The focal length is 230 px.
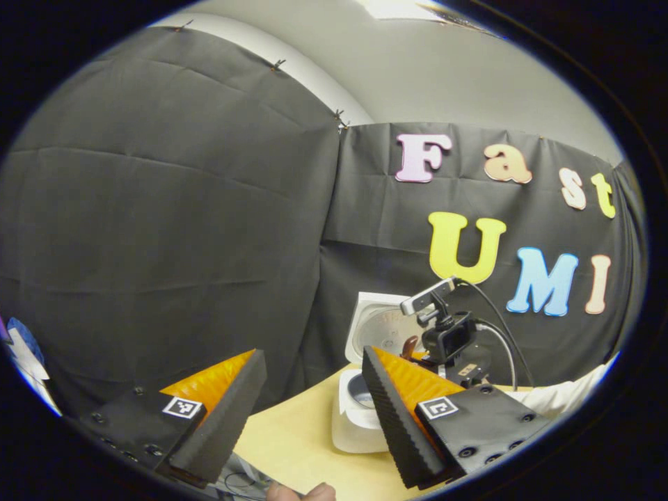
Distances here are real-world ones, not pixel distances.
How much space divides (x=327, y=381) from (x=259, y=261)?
1.930 feet

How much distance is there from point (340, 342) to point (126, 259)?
998 mm

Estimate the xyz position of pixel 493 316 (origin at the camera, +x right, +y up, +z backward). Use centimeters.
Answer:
(69.9, -31.1, -74.0)

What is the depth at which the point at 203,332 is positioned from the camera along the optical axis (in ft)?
2.060

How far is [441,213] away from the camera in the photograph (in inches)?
36.32

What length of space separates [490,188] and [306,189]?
0.897 m

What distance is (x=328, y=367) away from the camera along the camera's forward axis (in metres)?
1.035

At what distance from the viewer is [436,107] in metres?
1.943

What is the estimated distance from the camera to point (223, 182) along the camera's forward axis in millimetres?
657

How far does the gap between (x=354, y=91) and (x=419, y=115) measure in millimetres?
909

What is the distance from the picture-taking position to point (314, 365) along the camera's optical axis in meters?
1.070

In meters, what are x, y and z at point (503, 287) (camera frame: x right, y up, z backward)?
(0.727, -0.170, -0.733)

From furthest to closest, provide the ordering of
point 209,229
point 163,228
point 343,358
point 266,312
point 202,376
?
point 343,358 > point 266,312 > point 209,229 > point 163,228 > point 202,376

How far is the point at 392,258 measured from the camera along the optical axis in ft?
3.296

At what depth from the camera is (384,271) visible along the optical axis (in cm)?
100.7

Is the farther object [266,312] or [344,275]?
[344,275]

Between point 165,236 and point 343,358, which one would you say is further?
point 343,358
